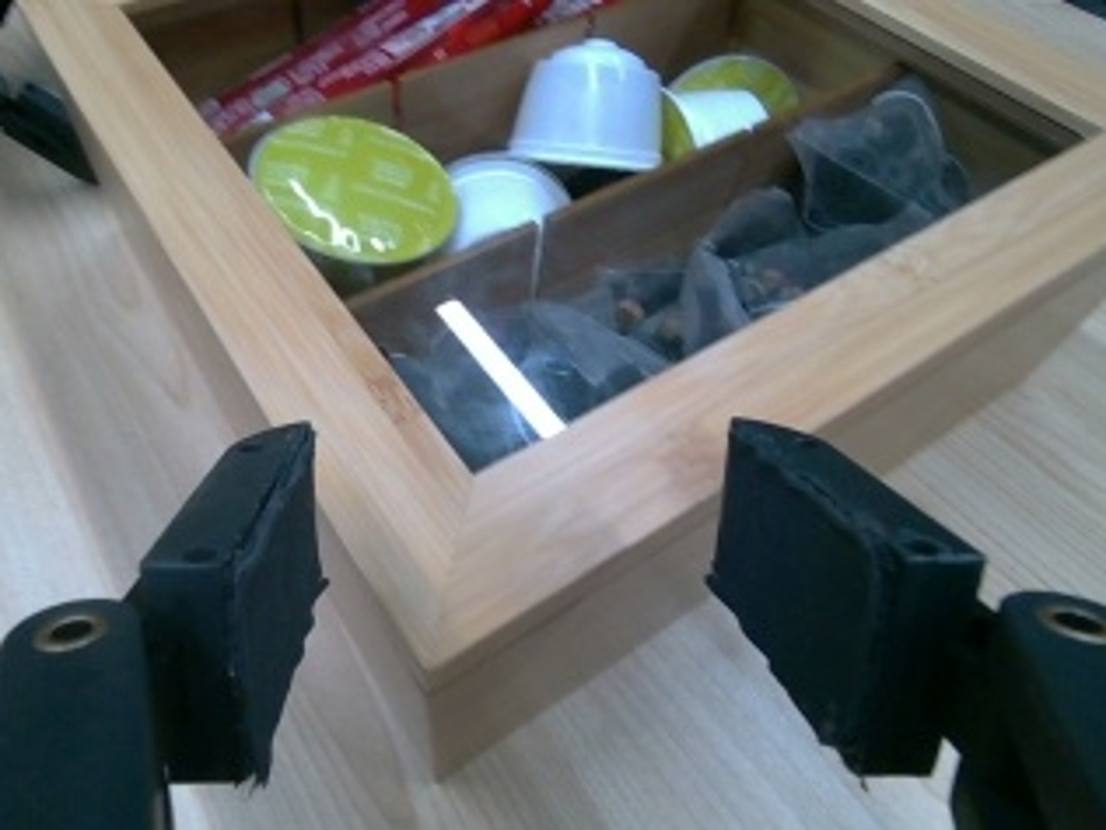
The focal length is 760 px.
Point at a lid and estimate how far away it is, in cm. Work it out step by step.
Pixel: (355, 183)
Edges: (249, 164), (453, 215)
Apparent span = sqrt((453 - 249)^2 + (215 - 164)^2) = 210 px
True span: about 5.2 cm
Distance from the camera = focal length * true span / apparent span = 760 * 5.2 / 210 = 18.8 cm
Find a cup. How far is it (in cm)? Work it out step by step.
Pixel: (593, 96)
Edges: (524, 96), (660, 109)
Apparent span = sqrt((660 - 524)^2 + (109 - 96)^2) = 137 px
True span: about 3.9 cm
Distance from the camera = focal length * true span / apparent span = 760 * 3.9 / 137 = 21.6 cm
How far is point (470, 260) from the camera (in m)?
0.173
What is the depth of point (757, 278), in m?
0.210
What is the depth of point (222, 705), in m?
0.068
